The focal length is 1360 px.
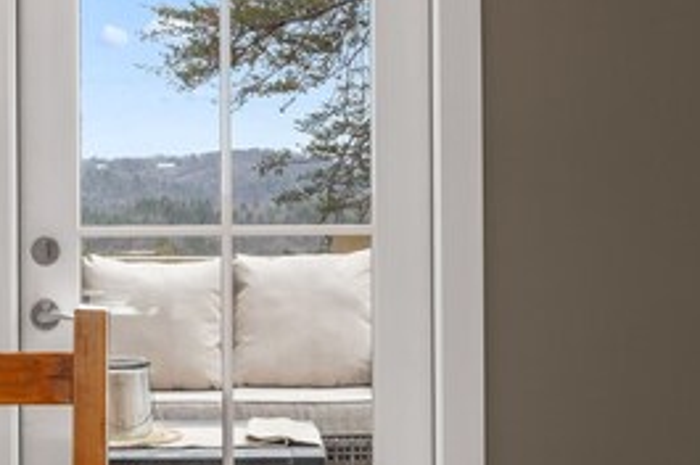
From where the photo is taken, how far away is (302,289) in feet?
9.23

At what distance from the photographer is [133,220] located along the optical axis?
2782 millimetres

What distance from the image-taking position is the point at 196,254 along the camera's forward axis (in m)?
2.80

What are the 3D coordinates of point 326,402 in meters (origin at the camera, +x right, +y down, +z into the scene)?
(-0.05, 0.35, 2.83)

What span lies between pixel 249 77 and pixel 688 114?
2.91 feet

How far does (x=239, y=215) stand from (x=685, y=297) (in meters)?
0.91

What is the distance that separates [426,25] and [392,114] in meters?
0.20

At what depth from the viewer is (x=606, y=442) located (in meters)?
2.77

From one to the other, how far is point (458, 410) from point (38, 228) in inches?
36.5

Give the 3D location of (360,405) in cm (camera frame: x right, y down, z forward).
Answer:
(2, 36, 283)

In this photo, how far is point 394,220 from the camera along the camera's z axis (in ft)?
9.23

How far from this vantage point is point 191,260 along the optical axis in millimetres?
2799

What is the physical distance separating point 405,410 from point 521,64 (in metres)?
0.74

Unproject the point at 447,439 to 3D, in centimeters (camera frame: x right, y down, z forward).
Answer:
(19, 41, 274)

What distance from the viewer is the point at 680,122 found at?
9.12 ft

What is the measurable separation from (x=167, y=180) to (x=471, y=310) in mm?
671

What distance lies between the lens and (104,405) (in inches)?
68.5

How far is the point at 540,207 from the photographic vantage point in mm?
2760
